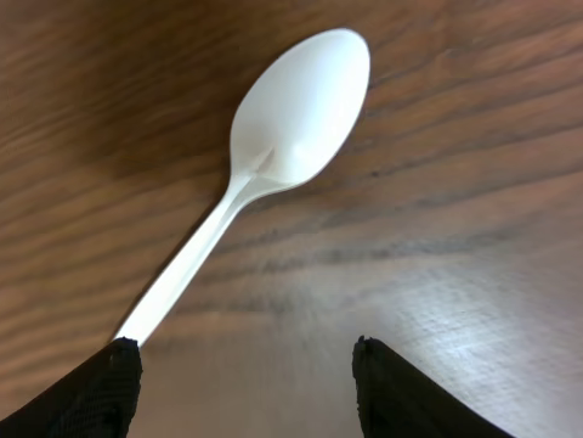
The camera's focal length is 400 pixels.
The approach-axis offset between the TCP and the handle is 66 millimeters.
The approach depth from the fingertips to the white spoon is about 68 millimeters.
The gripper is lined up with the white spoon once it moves 21 millimeters right and 47 millimeters up.
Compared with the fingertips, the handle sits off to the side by 30 millimeters left.
